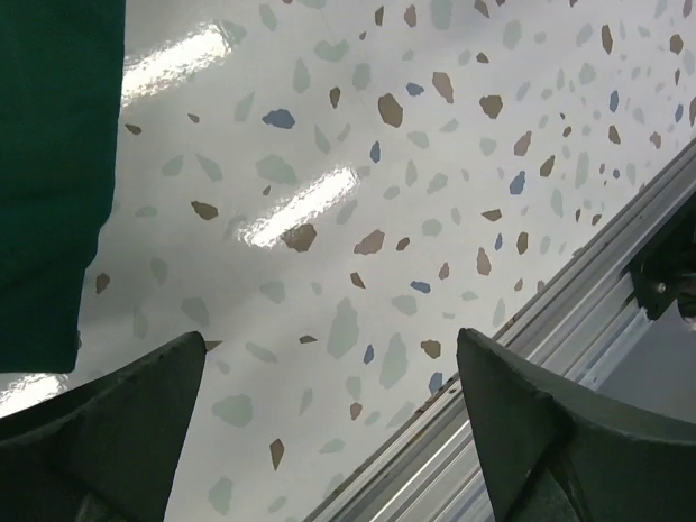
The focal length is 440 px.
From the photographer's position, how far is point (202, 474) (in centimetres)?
22.1

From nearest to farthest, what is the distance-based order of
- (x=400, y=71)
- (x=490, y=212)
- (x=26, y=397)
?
(x=26, y=397) → (x=400, y=71) → (x=490, y=212)

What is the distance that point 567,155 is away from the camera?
319 millimetres

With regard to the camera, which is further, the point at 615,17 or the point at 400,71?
the point at 615,17

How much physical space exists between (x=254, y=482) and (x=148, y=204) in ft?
0.510

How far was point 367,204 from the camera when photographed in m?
0.243

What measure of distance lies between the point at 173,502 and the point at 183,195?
0.495ft

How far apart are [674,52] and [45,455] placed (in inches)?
19.17

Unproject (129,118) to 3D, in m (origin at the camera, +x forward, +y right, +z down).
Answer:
(0.181, -0.090, -0.059)

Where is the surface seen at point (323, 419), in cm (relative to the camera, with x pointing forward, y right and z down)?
(25.1, -1.4, 9.1)

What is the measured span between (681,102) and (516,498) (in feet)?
1.420

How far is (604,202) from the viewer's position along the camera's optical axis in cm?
35.0

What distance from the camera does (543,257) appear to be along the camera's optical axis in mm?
324

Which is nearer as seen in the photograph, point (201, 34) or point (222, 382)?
point (201, 34)

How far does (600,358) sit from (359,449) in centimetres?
24.1

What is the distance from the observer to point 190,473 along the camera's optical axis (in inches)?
8.57

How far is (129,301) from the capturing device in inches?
7.57

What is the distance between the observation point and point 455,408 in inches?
12.02

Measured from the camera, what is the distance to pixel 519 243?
1.011 ft

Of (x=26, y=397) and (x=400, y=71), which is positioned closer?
(x=26, y=397)

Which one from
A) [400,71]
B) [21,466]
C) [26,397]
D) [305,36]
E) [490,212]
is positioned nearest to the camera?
[21,466]

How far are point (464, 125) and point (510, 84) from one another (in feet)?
0.155

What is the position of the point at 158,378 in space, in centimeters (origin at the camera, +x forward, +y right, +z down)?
(11.2, -4.9, 3.0)
